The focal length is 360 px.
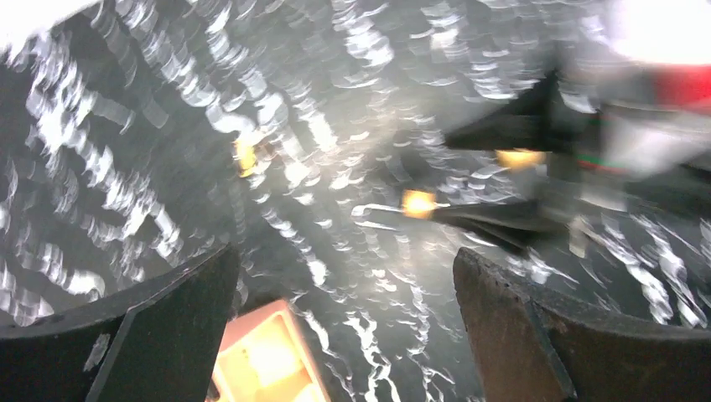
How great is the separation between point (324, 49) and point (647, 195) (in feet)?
0.956

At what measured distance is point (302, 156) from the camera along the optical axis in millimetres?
365

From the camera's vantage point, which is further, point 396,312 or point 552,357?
point 396,312

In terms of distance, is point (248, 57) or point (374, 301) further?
point (374, 301)

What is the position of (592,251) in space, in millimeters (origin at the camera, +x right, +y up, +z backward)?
(289, -56, -426)

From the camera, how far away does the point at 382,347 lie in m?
0.398

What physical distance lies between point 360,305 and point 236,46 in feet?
0.950

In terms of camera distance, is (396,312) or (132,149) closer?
(132,149)

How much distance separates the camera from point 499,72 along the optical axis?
0.387 m

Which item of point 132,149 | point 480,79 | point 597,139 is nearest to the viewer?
point 597,139

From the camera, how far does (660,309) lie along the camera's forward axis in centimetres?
44.9

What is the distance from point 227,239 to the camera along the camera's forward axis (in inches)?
14.26

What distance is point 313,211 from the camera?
372 millimetres

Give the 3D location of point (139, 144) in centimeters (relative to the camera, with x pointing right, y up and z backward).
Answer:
(-19.8, 5.7, -34.1)

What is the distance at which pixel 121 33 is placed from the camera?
1.082ft

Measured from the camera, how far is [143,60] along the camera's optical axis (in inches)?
13.18

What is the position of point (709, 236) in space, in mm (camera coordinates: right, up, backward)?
(451, -40, -448)

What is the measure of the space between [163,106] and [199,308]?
288 mm

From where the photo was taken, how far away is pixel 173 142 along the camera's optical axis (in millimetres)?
346

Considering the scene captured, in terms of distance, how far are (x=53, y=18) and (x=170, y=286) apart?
0.362m

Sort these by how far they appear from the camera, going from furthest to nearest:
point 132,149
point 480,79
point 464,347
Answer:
point 464,347
point 480,79
point 132,149

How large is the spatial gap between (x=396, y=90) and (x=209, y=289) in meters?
0.305

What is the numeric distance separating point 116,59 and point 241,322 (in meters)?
0.271
